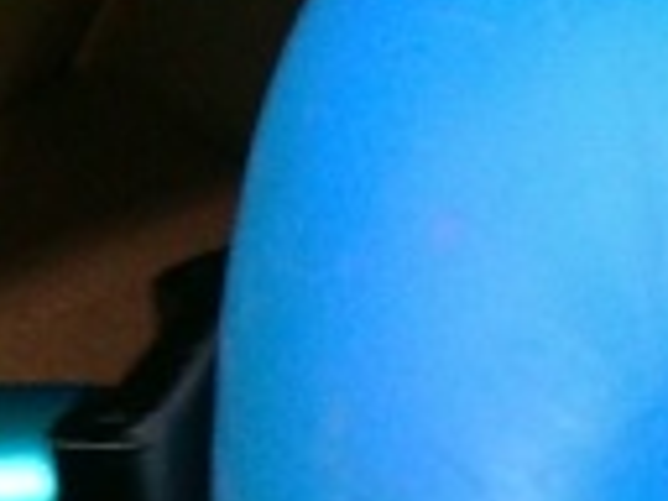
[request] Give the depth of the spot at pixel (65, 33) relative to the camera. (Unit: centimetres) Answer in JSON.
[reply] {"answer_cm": 19.2}
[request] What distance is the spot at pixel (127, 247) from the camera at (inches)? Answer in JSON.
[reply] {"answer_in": 6.4}
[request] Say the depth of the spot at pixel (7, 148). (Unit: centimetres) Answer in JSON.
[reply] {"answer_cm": 16.5}
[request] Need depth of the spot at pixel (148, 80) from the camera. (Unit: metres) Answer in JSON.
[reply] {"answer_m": 0.214}
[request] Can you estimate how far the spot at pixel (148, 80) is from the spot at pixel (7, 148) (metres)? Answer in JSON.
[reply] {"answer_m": 0.052}
